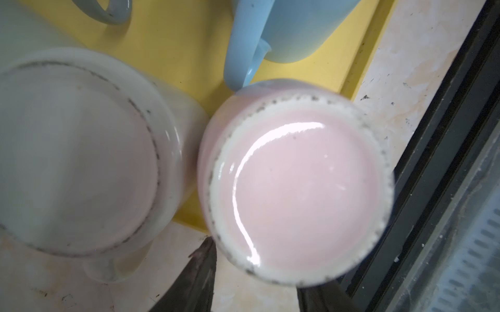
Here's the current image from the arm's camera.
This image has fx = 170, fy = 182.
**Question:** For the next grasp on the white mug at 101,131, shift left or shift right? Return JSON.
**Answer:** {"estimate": "left"}

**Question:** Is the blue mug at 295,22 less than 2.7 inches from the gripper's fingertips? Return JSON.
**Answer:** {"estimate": false}

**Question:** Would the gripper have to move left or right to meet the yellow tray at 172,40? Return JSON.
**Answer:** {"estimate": "left"}

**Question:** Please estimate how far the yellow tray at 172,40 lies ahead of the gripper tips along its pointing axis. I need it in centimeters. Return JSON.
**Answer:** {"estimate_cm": 9.3}

